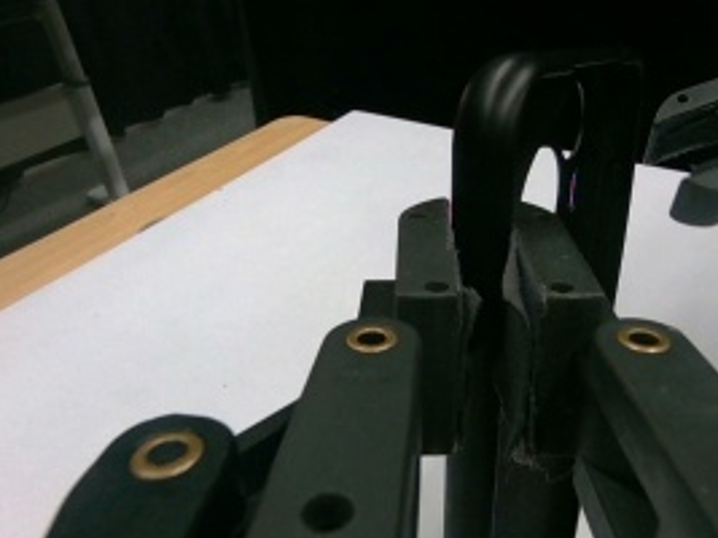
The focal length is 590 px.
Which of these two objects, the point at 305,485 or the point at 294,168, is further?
the point at 294,168

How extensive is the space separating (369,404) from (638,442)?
0.030 metres

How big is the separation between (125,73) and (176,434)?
96.81 inches

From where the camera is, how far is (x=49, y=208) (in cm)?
194.8

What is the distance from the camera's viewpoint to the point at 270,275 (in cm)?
40.8

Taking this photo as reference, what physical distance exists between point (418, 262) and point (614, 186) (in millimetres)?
52

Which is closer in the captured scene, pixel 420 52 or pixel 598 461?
pixel 598 461

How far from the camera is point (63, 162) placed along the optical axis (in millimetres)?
2231

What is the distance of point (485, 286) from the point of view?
3.89 inches

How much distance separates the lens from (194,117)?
2.443m

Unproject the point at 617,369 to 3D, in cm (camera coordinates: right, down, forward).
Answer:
(3.1, 1.2, 6.8)

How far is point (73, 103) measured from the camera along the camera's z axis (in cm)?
170.0

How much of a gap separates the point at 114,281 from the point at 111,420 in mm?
133

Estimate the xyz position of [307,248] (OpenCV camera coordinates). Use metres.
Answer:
(-0.035, -0.014, 0.431)

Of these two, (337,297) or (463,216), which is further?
(337,297)

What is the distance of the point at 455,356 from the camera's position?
8.5cm

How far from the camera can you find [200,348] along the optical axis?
355 mm

